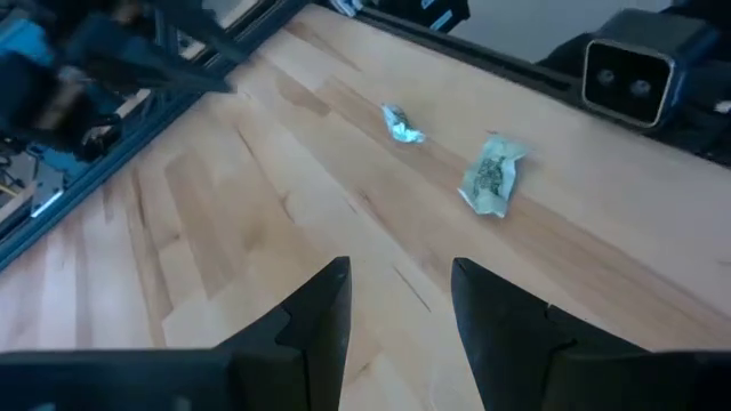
what sideways move puts the gripper in line with the small pale crinkly packet at (488,180)?
A. 2.4 inches to the left
B. 2.4 inches to the right
=> B
How far must the jaws travel forward to reach the level of the small pale crinkly packet at (488,180)?
A. 4.6 inches
B. 18.8 inches
C. 7.4 inches
D. 11.8 inches
=> A
